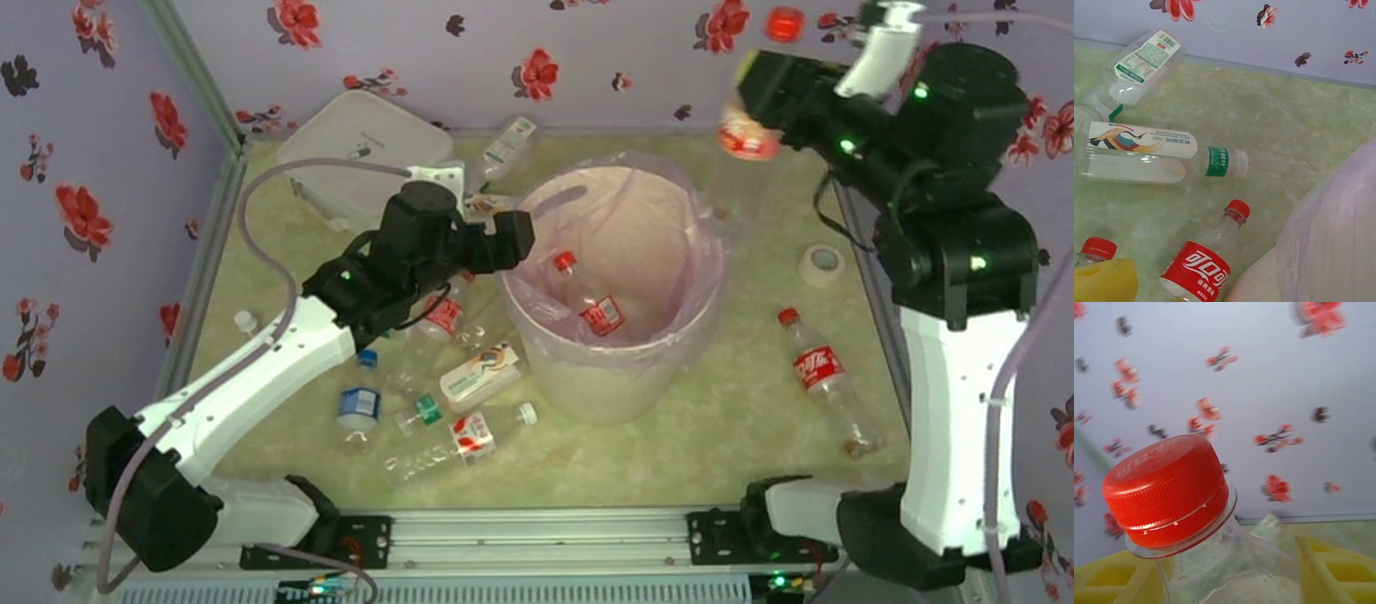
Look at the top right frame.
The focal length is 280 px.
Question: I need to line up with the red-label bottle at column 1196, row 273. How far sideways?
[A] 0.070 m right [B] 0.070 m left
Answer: B

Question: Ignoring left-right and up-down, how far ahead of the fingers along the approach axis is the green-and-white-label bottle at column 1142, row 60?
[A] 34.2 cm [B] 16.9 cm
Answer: A

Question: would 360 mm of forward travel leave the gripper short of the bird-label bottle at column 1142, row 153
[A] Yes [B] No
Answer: B

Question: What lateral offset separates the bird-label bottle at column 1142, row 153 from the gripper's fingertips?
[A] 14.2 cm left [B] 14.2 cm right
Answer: A

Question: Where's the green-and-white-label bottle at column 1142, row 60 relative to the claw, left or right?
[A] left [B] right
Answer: A

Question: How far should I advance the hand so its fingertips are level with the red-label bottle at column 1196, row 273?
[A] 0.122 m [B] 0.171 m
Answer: A

